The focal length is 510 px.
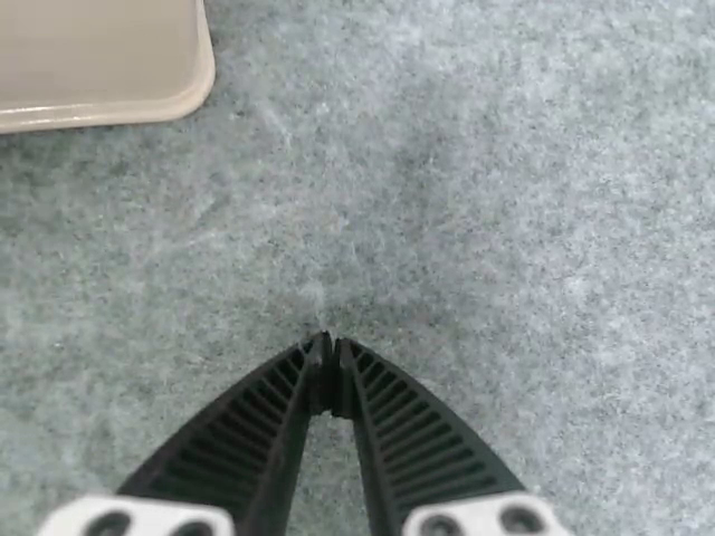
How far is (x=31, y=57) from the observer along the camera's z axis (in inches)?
4.57

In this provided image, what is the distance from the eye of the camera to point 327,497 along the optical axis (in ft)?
0.451

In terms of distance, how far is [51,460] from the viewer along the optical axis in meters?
0.127

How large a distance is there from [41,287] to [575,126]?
0.176 meters

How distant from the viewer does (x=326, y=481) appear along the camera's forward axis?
0.454 feet

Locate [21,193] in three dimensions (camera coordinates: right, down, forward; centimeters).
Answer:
(-9.1, -1.9, 14.0)

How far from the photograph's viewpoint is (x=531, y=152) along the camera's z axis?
0.174 meters

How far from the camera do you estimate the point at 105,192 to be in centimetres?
14.4

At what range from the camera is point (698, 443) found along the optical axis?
0.162m

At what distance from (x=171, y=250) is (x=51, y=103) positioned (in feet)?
0.162

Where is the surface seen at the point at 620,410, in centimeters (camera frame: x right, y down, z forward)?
(8.4, 4.6, 15.9)

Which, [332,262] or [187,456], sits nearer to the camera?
[187,456]

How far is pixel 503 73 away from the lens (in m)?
0.179

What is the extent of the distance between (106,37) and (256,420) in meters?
0.091

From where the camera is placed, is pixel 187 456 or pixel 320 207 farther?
pixel 320 207

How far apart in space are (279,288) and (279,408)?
0.049 m

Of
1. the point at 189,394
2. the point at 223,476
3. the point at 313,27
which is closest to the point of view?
the point at 223,476

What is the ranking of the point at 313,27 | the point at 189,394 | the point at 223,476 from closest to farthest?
the point at 223,476 → the point at 189,394 → the point at 313,27

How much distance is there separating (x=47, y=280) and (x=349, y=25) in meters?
0.122

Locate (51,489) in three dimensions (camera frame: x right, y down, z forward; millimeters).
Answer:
(-75, 56, 125)

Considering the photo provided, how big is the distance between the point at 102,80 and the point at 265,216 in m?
0.054

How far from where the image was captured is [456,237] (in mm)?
162

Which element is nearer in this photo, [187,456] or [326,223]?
[187,456]
